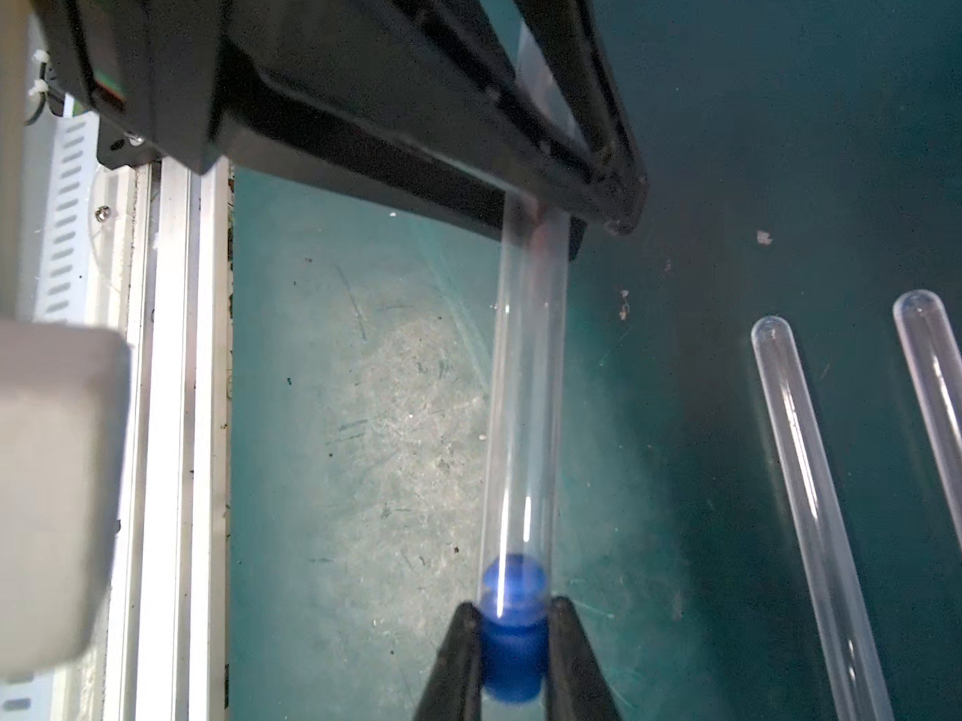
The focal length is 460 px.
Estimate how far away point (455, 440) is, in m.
0.20
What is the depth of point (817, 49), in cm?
20.3
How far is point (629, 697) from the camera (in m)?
0.17
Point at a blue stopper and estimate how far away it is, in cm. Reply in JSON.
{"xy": [513, 637], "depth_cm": 8.1}
